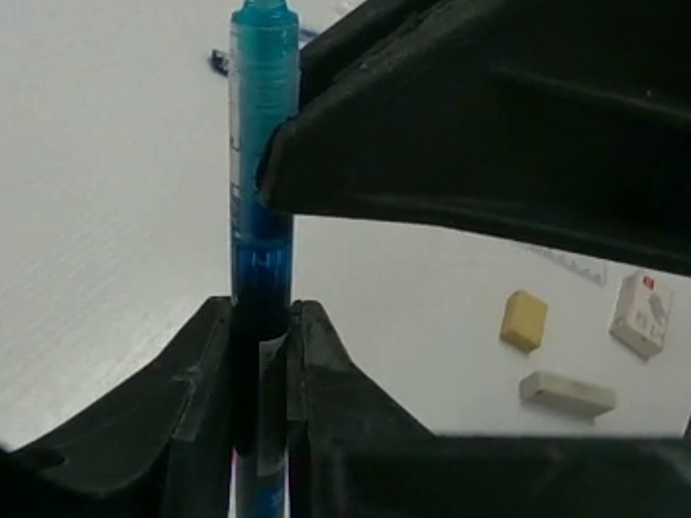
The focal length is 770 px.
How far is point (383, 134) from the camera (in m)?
0.10
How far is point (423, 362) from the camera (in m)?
0.43
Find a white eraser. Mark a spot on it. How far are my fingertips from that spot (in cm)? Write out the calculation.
Where the fingertips would meet: at (259, 316), depth ≈ 14.9 cm
White eraser: at (548, 389), depth ≈ 43.6 cm
Forward = object depth - fingertip depth = 43.6 - 14.9 = 28.7 cm
Right of the fingertips ≈ 15.3 cm
Down from the fingertips ≈ 7.4 cm
Total distance = √(forward² + right² + down²) = √(28.7² + 15.3² + 7.4²) = 33.4 cm
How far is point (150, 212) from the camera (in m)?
0.41
